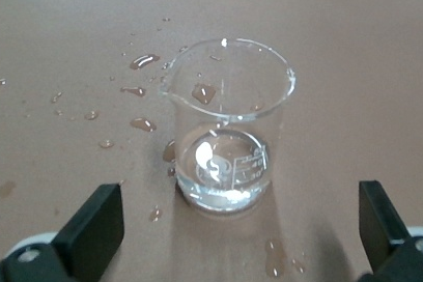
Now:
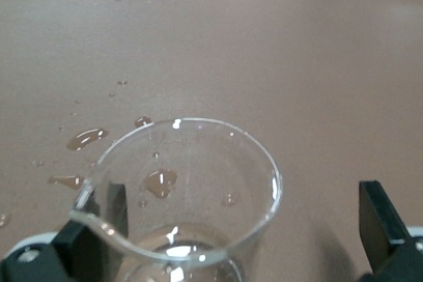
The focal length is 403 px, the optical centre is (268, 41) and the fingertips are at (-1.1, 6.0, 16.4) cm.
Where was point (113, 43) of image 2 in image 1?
out of view
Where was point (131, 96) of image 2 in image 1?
[174, 30]
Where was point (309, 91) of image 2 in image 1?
[323, 29]
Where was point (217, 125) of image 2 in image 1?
[249, 44]
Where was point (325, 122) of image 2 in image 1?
[335, 54]
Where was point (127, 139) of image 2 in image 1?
[186, 51]
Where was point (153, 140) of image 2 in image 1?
[204, 53]
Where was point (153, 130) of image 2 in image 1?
[204, 46]
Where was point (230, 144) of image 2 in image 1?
[259, 57]
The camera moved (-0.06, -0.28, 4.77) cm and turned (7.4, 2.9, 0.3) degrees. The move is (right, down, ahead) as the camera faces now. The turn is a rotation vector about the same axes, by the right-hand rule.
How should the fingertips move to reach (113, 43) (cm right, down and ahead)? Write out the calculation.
Same point in image 1: out of view, so can't triangulate
Depth: about 29.2 cm
Right of the camera = (x - centre x) * depth / focal length = (113 - 268) * 29.2 / 403 = -11.2 cm
Down from the camera = (y - centre y) * depth / focal length = (43 - 41) * 29.2 / 403 = 0.1 cm
From the fingertips = (right, down, depth) - fingertips = (-11.2, 0.1, 29.2) - (-1.1, 6.0, 16.4) = (-10.1, -5.9, 12.8) cm
If I closed now, would that point be between the fingertips? no
